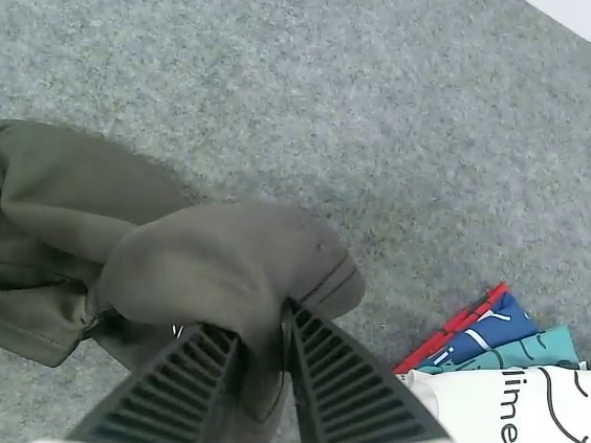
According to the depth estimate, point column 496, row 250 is 376 millimetres from the camera.
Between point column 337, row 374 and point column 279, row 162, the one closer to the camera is point column 337, row 374.
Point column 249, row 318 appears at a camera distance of 120 millimetres.
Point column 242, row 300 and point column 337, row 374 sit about 34 millimetres from each other.
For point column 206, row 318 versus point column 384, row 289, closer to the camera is point column 206, row 318.
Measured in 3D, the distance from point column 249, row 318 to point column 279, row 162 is 230 millimetres.
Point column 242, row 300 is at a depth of 123 millimetres.
